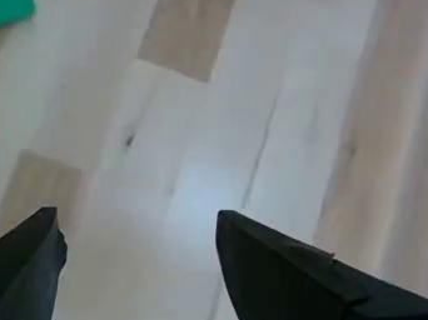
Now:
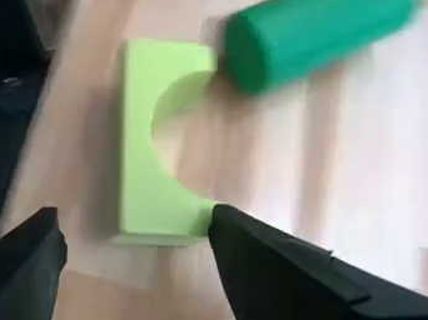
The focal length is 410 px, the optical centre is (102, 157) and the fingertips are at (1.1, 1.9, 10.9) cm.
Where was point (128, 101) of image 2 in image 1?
out of view
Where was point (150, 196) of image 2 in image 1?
out of view
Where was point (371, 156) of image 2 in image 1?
[10, 88]
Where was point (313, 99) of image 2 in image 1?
out of view
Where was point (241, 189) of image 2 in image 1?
out of view
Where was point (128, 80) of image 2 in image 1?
out of view
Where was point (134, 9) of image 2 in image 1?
out of view
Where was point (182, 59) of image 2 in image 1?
out of view
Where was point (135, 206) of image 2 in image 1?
out of view
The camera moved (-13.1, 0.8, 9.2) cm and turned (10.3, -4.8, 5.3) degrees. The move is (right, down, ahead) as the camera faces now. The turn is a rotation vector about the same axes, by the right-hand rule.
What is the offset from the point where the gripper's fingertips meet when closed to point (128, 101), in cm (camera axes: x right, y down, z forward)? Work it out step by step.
In image 1: out of view, so can't triangulate
Depth: about 12.0 cm
Right of the camera = (x - centre x) * depth / focal length = (128 - 102) * 12.0 / 410 = 0.8 cm
Down from the camera = (y - centre y) * depth / focal length = (101 - 157) * 12.0 / 410 = -1.6 cm
Offset = (right, down, depth) - fingertips = (0.8, -1.6, 12.0) - (1.1, 1.9, 10.9) = (-0.3, -3.5, 1.1) cm
Would closing now pinch that exact spot? no
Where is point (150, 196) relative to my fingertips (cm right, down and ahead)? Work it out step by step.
In image 1: out of view, so can't triangulate
Depth: about 11.2 cm
Right of the camera = (x - centre x) * depth / focal length = (150 - 102) * 11.2 / 410 = 1.3 cm
Down from the camera = (y - centre y) * depth / focal length = (196 - 157) * 11.2 / 410 = 1.1 cm
Offset = (right, down, depth) - fingertips = (1.3, 1.1, 11.2) - (1.1, 1.9, 10.9) = (0.2, -0.8, 0.3) cm
Would closing now pinch that exact spot? maybe
